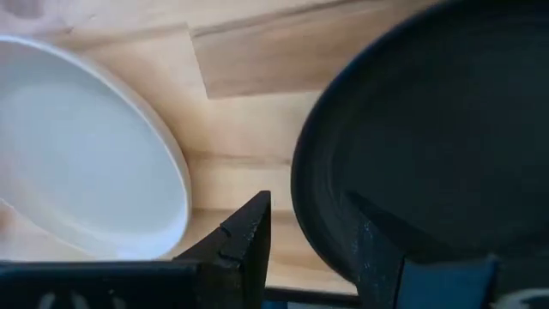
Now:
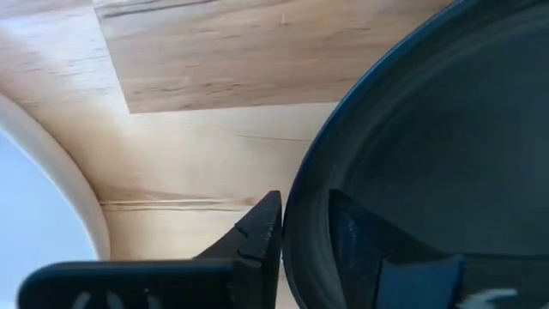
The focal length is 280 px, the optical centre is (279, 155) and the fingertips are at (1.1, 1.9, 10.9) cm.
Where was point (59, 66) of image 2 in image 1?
[165, 70]
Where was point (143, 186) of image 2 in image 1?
[215, 150]
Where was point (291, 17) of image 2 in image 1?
[311, 31]
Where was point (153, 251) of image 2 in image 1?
[219, 201]
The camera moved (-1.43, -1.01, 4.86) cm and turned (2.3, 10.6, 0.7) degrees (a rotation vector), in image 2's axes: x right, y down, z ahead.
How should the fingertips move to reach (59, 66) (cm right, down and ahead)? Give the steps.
Same point in image 1: (165, 70)
Lens distortion: small
With the camera's turn undone = (165, 70) rotated by (-2.3, -10.6, -0.7) degrees = (100, 76)
Shift in x = 100 - 59 = 41 px
Pixels from centre = 100 - 279 = -179 px
Depth = (focal length · move right - pixels from centre · move ahead) / shift = (280 · (-1.43) - (-179) · 4.86) / 41 = (-400.4 - (-869.94)) / 41 = 469.54 / 41 = 11.5 cm
Right of the camera ≈ -9.2 cm
Down from the camera ≈ -3.7 cm
From the fingertips = (right, down, depth) - fingertips = (-9.2, -3.7, 11.5) - (1.1, 1.9, 10.9) = (-10.3, -5.6, 0.6) cm
Between the fingers? no
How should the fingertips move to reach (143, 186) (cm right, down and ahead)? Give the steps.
Same point in image 1: (215, 150)
Lens distortion: small
With the camera's turn undone = (215, 150) rotated by (-2.3, -10.6, -0.7) degrees = (157, 162)
Shift in y = 162 - 186 = -24 px
Pixels from centre = 162 - 155 = 7 px
Depth = (focal length · move down - pixels from centre · move ahead) / shift = (280 · (-1.01) - 7 · 4.86) / (-24) = (-282.8 - 34.02) / (-24) = -316.82 / (-24) = 13.2 cm
Right of the camera = (x - centre x) · depth / focal length = (143 - 279) · 13.2 / 280 = -6.4 cm
Down from the camera = (y - centre y) · depth / focal length = (186 - 155) · 13.2 / 280 = 1.5 cm
From the fingertips = (right, down, depth) - fingertips = (-6.4, 1.5, 13.2) - (1.1, 1.9, 10.9) = (-7.5, -0.4, 2.3) cm
Between the fingers? no
